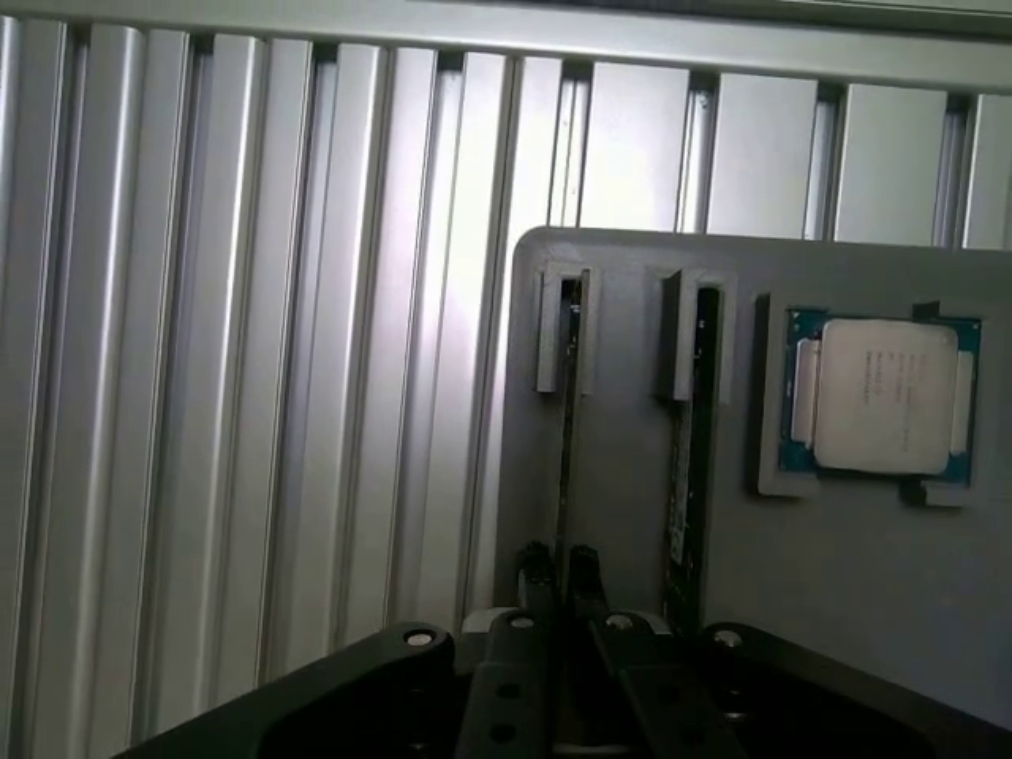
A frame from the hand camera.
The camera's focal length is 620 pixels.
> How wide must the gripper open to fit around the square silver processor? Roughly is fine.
~4 cm
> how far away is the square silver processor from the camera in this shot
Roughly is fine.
~17 cm
